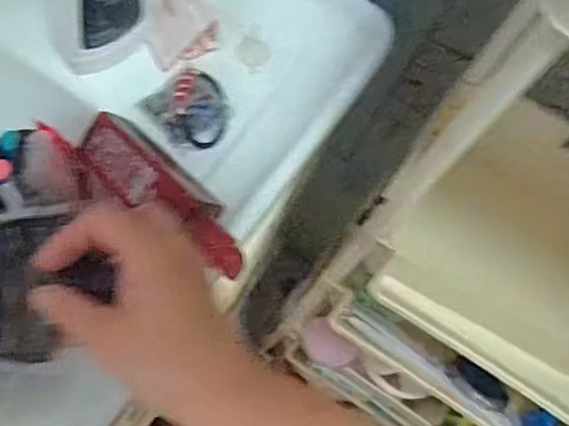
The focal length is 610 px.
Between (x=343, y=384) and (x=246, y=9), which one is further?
(x=343, y=384)

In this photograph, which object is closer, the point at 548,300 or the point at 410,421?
the point at 548,300

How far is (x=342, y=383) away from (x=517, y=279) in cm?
36.7

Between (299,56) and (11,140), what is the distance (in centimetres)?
25.9

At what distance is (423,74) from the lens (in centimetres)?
63.8

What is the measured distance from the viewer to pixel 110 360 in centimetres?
29.0

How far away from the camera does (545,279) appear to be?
0.61 m

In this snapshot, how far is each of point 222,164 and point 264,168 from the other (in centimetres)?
3.6

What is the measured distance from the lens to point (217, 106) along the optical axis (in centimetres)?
52.5

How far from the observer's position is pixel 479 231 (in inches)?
24.48

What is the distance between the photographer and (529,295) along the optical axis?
615mm

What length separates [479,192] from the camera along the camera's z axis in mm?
615

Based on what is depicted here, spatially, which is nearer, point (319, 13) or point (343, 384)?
point (319, 13)

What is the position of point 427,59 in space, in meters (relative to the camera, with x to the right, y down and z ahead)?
(0.135, -0.148, 0.620)

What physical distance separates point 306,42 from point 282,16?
34 millimetres

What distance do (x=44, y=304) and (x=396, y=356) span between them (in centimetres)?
42.7

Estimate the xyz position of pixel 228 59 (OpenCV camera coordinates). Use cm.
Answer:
(-5.2, -13.9, 55.9)

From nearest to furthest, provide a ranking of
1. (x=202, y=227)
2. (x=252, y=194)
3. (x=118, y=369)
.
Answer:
(x=118, y=369) → (x=202, y=227) → (x=252, y=194)

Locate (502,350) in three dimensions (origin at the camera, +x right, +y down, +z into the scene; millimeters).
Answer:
(190, 122, 573)

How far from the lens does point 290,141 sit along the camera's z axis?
0.53 meters

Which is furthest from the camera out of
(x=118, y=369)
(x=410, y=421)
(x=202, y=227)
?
(x=410, y=421)

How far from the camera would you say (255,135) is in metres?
0.53

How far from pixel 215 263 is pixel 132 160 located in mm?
104
